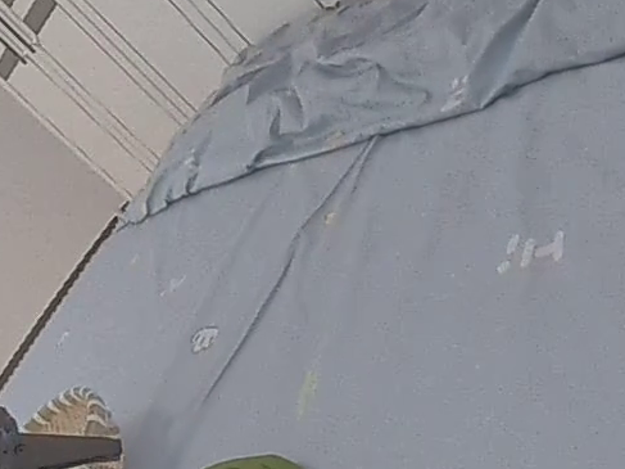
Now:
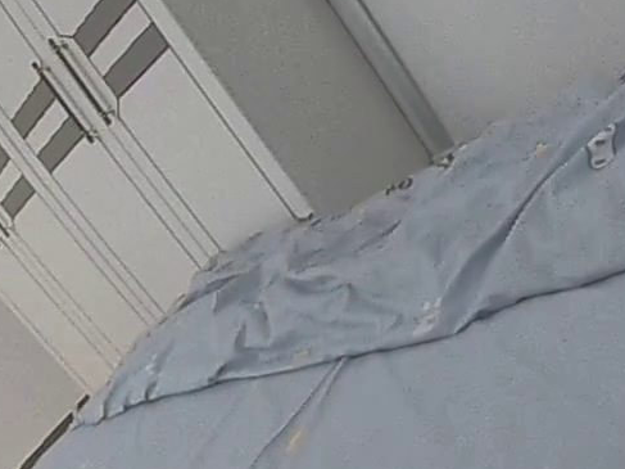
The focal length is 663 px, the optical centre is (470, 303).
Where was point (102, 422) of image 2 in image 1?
[146, 219]
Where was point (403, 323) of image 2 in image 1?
[432, 100]
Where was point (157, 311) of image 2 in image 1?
[189, 112]
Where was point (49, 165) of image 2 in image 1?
out of view
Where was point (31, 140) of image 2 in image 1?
out of view
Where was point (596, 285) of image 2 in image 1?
[617, 60]
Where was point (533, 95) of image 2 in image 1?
out of view
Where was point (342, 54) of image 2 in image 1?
out of view
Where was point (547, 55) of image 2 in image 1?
out of view
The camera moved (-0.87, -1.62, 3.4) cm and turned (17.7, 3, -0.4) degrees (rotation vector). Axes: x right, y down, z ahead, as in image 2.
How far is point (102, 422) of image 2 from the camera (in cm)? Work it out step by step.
Match in image 1: (146, 219)
Lens distortion: too large to triangulate
Depth by eye ≈ 114.6 cm
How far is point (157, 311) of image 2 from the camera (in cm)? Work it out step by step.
Match in image 1: (189, 112)
Lens distortion: too large to triangulate
Depth by eye ≈ 182.1 cm
